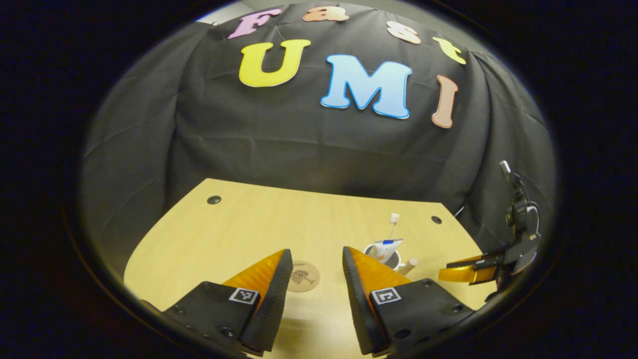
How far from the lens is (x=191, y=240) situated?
1.088ft

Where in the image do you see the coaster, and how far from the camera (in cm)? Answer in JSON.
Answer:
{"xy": [303, 276], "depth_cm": 32.8}

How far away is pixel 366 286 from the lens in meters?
0.078

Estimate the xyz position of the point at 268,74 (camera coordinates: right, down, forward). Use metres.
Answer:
(-0.243, -0.590, 0.568)

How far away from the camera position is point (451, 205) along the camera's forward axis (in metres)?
0.847

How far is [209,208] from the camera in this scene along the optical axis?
486 mm

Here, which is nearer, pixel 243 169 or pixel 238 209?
pixel 238 209

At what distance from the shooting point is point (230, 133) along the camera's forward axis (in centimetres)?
68.2

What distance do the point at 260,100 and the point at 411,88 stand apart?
742mm

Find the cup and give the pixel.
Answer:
(396, 259)

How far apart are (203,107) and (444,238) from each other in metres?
1.315

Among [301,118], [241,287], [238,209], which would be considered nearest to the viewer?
[241,287]

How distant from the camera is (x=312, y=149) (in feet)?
2.399

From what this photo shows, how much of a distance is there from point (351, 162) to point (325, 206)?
29.3cm

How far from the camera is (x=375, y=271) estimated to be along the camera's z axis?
95mm

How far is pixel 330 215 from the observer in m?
0.559

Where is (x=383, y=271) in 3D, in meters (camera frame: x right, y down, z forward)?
(0.047, 0.074, 0.093)

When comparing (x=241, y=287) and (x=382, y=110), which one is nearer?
(x=241, y=287)

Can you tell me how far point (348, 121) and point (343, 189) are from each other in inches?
15.15
